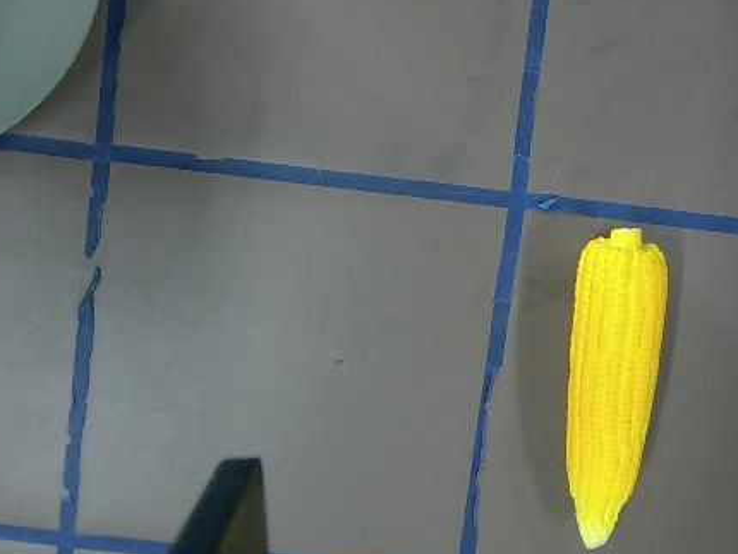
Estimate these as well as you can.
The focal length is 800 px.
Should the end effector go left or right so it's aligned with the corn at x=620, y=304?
right
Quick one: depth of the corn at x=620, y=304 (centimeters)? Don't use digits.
forty-three centimetres
